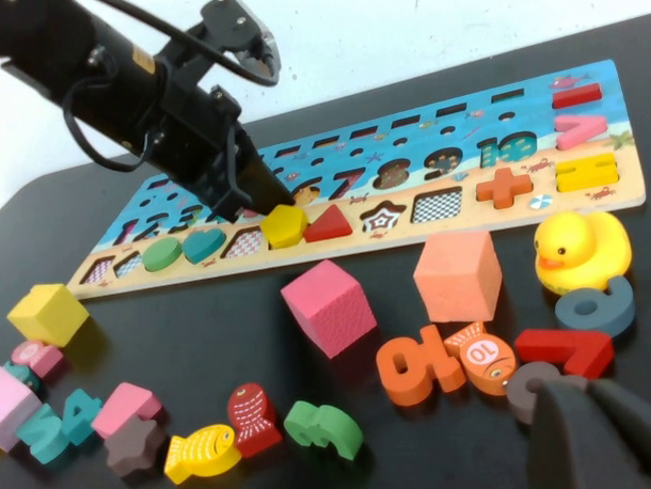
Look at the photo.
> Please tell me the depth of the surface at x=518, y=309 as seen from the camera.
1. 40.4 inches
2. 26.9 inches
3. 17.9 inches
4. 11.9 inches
4. 11.9 inches
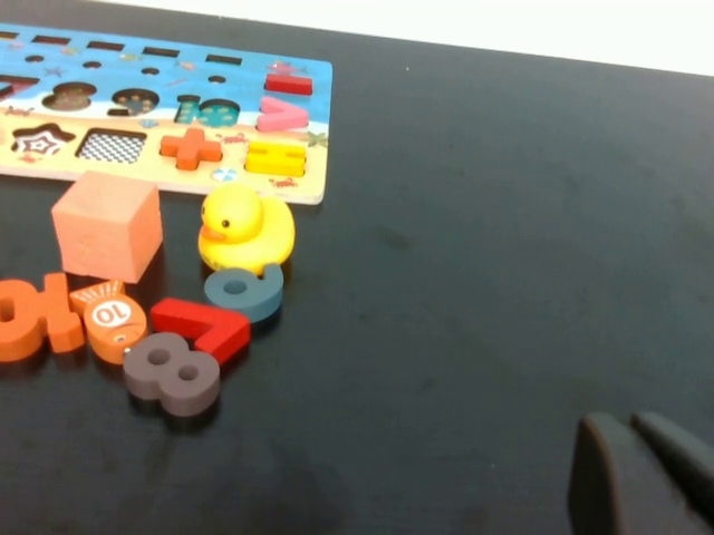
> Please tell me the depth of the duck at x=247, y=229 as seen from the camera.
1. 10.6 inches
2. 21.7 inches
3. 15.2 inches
1. 10.6 inches
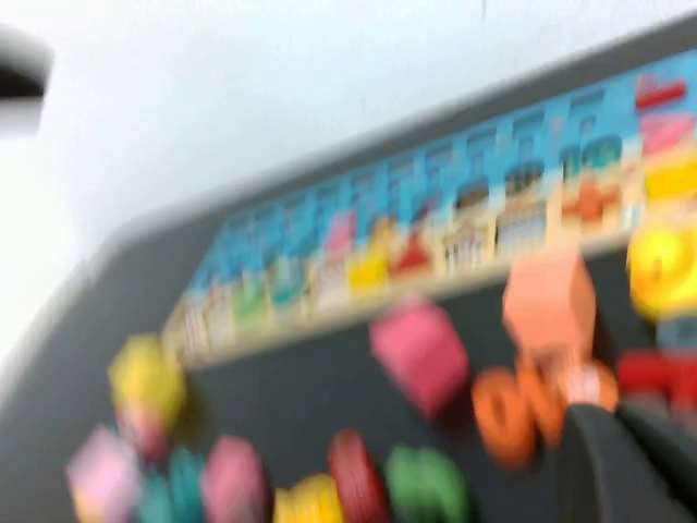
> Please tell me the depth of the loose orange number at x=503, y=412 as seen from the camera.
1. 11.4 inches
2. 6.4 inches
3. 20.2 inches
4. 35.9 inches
1. 11.4 inches
